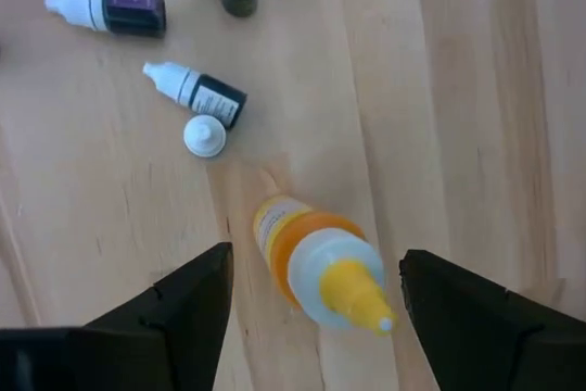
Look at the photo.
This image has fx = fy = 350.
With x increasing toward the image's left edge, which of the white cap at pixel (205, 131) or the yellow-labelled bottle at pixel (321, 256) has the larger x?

the white cap

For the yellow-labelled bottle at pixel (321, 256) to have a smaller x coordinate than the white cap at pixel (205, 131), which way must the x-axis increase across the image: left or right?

left

